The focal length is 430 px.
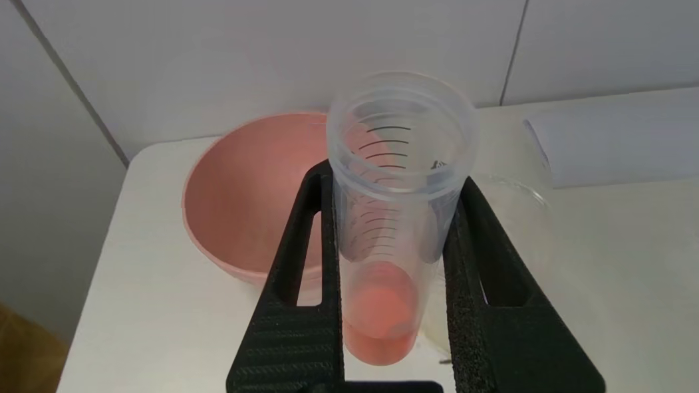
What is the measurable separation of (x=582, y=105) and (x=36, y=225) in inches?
26.66

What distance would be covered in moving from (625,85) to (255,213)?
0.398 m

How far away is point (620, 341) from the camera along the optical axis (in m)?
0.295

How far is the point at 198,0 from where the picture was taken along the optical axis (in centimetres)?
33.3

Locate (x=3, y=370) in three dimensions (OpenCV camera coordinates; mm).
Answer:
(-868, 437, 1070)

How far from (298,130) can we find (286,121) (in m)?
0.013

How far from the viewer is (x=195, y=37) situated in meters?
0.356

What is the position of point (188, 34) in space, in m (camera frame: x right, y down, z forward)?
(-0.134, -0.135, 0.354)

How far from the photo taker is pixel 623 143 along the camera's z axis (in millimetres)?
396

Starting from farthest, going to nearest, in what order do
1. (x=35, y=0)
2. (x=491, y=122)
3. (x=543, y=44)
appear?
(x=491, y=122), (x=543, y=44), (x=35, y=0)

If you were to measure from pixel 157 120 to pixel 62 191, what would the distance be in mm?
185

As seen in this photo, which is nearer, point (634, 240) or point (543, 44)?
point (634, 240)

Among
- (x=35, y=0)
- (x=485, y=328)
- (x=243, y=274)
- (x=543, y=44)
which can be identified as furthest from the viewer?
(x=543, y=44)

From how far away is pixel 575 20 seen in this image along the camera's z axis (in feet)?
1.249

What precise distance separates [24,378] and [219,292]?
3.496 feet

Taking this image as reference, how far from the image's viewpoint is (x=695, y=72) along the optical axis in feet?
1.430

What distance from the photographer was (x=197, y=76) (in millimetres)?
387

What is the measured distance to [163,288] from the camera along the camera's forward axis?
34.7 centimetres

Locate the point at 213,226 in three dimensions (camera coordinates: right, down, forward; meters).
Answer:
(-0.103, 0.022, 0.323)

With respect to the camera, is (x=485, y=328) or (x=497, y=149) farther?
(x=497, y=149)

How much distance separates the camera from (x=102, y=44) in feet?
1.155

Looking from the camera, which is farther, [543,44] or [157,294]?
[543,44]

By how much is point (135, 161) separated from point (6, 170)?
0.168 metres
